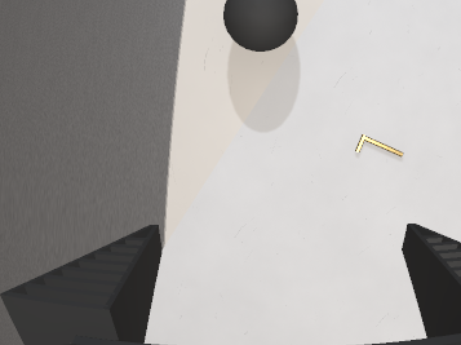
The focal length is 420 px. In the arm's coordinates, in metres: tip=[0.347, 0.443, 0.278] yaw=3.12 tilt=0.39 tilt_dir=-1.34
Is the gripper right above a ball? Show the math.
Ball: pixel (260, 14)
Going straight down, the gripper lands at: (293, 179)
Error right in the image ≈ -0.023 m
Error up in the image ≈ 0.123 m
Image right, in the arm's axes = (cos(yaw), sin(yaw)) = (cos(3.12), sin(3.12)) = (-1.000, 0.022)
Image up, in the arm's axes = (-sin(yaw), cos(yaw)) = (-0.022, -1.000)
Move = error right × image right + error up × image up = -0.023 × (-1.000, 0.022) + 0.123 × (-0.022, -1.000) = (0.020, -0.124) m
New position = tip + move = (0.347, 0.443) + (0.020, -0.124) = (0.367, 0.319) m
Distance to move = √(0.020² + (-0.124)²) = 0.126 m
Lined up (within 0.02 m)? 0.126 ≥ 0.02, so no
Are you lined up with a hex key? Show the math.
Hex key: pixel (376, 144)
Going straight down, the gripper lands at: (293, 179)
Error right in the image ≈ 0.068 m
Error up in the image ≈ 0.029 m
Image right, in the arm's axes = (cos(yaw), sin(yaw)) = (cos(3.12), sin(3.12)) = (-1.000, 0.022)
Image up, in the arm's axes = (-sin(yaw), cos(yaw)) = (-0.022, -1.000)
Move = error right × image right + error up × image up = 0.068 × (-1.000, 0.022) + 0.029 × (-0.022, -1.000) = (-0.069, -0.028) m
New position = tip + move = (0.347, 0.443) + (-0.069, -0.028) = (0.278, 0.415) m
Distance to move = √((-0.069)² + (-0.028)²) = 0.074 m
Lined up (within 0.02 m)? 0.074 ≥ 0.02, so no
